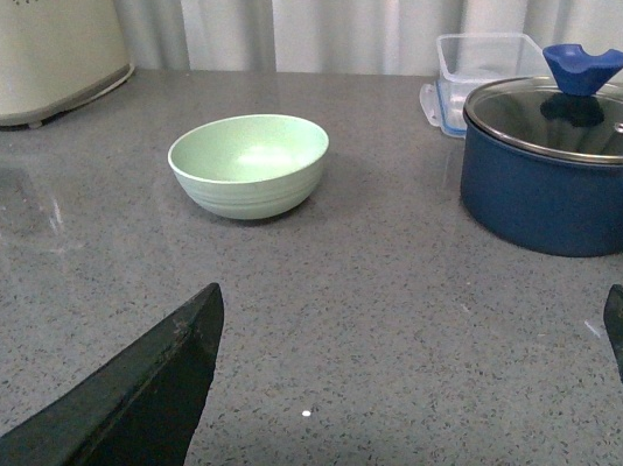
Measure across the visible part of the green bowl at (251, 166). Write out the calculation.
True span ≈ 12.1 cm
Edge pixels: (170, 166), (323, 166)
Apparent span = 323 - 170 = 153 px
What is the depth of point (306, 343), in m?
0.28
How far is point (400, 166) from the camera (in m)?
0.48
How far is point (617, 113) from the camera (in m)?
0.36
